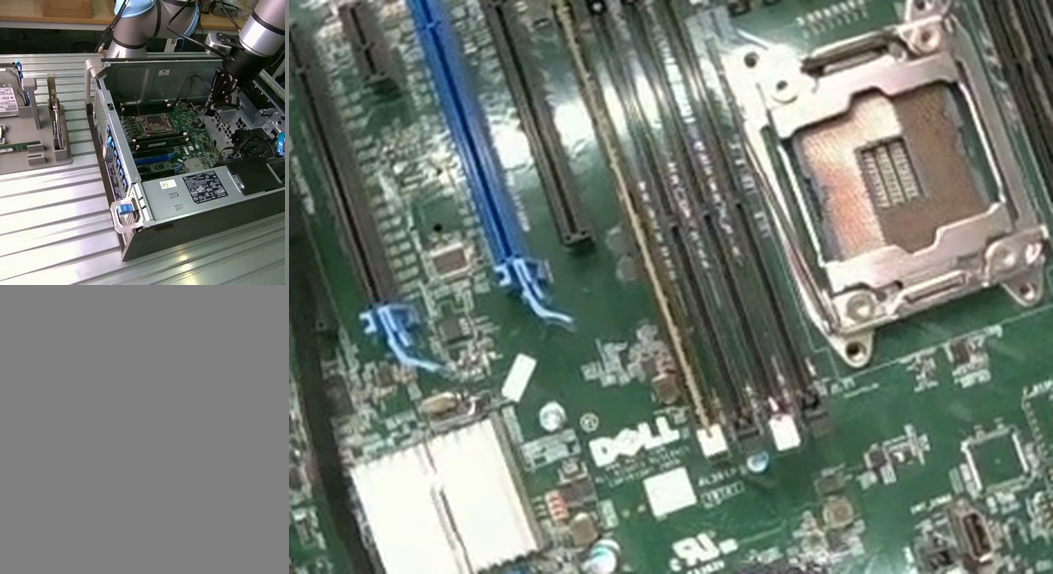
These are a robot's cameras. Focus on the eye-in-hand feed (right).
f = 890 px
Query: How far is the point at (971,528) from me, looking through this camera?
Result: Close to 24.8cm.
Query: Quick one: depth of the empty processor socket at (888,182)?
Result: The depth is 26.6cm.
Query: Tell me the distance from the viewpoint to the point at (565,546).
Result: Roughly 26.4cm from the viewpoint.
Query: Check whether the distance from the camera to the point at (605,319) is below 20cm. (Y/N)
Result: N.
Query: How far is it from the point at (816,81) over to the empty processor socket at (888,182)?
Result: Close to 3.7cm.
